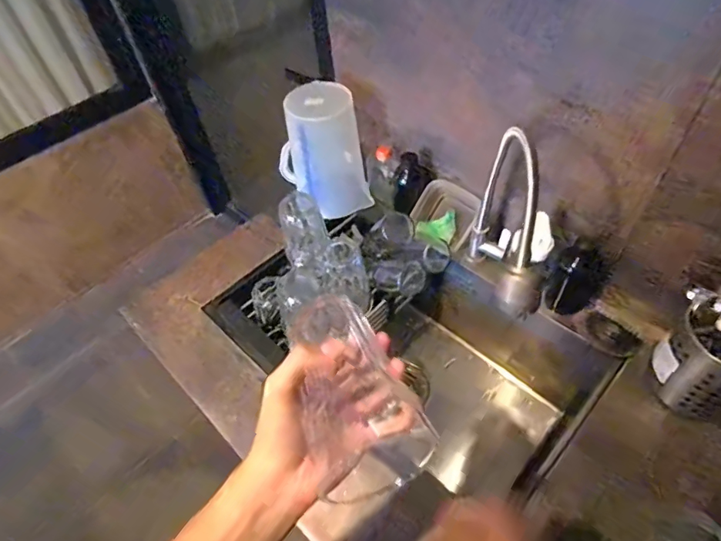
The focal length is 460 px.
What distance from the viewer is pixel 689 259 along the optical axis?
574mm

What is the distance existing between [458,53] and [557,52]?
0.511ft

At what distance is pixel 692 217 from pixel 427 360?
0.56 meters

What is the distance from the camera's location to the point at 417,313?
0.99 m

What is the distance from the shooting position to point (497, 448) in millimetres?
924

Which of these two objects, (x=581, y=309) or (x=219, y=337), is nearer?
(x=581, y=309)

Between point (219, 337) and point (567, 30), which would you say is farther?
point (219, 337)

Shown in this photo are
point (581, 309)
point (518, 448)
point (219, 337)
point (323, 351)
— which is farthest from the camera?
point (518, 448)

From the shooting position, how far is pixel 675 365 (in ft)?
1.94

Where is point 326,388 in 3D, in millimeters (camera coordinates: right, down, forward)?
(-24, 84, 325)

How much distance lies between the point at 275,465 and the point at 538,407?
2.399 ft

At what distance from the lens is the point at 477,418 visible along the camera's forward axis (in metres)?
0.93

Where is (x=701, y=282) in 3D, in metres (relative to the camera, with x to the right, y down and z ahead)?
(0.424, 0.015, 0.570)

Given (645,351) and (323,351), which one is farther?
(645,351)

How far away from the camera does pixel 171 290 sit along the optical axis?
811 mm

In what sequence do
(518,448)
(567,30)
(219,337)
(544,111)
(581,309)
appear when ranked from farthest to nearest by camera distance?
1. (518,448)
2. (219,337)
3. (581,309)
4. (544,111)
5. (567,30)

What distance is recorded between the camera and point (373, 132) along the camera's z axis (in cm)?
87.2

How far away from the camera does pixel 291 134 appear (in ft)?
2.75

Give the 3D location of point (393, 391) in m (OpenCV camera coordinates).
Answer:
(0.025, 0.092, 0.347)

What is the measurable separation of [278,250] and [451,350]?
1.351ft

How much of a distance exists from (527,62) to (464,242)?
0.31 m

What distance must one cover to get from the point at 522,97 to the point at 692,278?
320 mm

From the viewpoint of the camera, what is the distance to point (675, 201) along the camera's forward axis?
0.56m
